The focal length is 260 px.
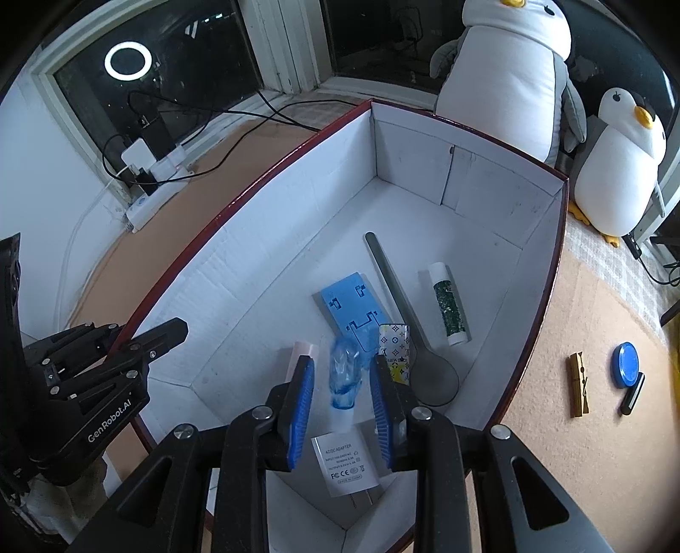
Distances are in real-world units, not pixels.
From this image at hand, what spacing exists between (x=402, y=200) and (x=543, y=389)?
233mm

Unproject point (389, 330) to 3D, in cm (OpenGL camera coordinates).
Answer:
(3.5, -2.6, -18.9)

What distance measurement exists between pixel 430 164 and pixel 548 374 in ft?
0.738

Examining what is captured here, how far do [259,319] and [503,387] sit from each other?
195mm

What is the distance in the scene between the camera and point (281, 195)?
0.183m

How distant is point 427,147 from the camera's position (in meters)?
0.206

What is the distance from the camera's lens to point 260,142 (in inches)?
14.20

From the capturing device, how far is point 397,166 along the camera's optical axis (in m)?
0.251

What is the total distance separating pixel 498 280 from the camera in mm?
212

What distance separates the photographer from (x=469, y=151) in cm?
18.1

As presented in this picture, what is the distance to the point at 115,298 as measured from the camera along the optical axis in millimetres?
265

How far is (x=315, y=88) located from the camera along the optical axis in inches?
17.45

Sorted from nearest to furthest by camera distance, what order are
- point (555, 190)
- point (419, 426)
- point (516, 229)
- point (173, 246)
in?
1. point (419, 426)
2. point (555, 190)
3. point (516, 229)
4. point (173, 246)

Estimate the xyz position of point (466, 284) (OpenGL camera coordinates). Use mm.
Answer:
(110, 9, -214)

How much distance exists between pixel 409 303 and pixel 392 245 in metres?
0.061

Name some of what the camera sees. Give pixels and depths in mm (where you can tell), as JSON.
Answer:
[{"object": "patterned lighter", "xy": [395, 345], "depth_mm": 185}, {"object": "pink tube", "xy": [301, 349]}, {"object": "white adapter", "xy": [344, 464], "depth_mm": 146}, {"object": "wooden clothespin", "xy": [579, 385]}, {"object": "small clear blue bottle", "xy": [345, 379]}, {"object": "grey spoon", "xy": [433, 377], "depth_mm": 180}]

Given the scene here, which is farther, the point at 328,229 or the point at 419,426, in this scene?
the point at 328,229

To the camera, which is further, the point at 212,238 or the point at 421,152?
the point at 421,152
